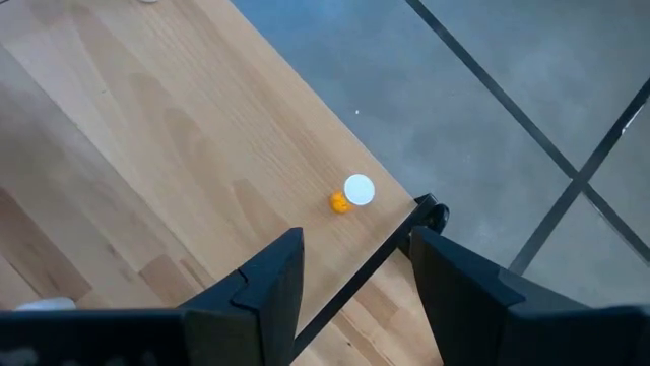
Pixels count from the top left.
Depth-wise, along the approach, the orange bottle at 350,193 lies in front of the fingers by 0.154 m.
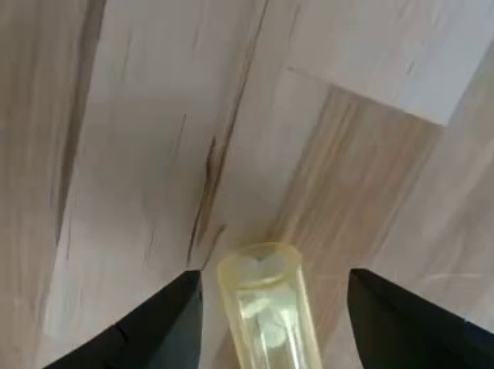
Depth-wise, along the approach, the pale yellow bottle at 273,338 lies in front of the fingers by 0.008 m.
